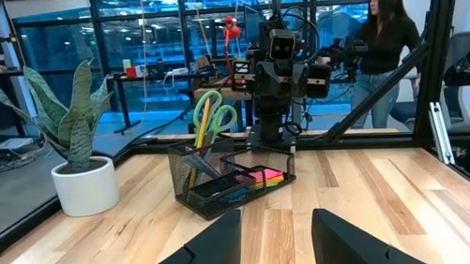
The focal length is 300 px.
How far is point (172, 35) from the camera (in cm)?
358.6
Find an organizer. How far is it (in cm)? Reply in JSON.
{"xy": [224, 176], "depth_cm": 53.4}
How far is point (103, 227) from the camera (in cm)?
45.9
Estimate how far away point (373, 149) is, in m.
0.74
